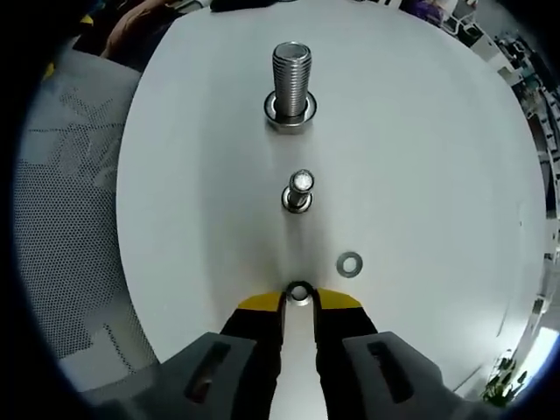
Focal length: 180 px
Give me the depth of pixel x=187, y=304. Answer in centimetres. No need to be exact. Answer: 12 cm.
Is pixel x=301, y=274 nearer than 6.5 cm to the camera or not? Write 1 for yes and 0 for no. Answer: 0
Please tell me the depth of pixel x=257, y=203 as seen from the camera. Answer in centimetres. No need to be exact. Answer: 13 cm.
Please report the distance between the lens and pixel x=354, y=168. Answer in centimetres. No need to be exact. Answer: 13 cm.
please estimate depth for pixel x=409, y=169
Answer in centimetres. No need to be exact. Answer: 13 cm.
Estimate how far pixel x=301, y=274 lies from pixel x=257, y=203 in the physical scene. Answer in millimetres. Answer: 60 mm.
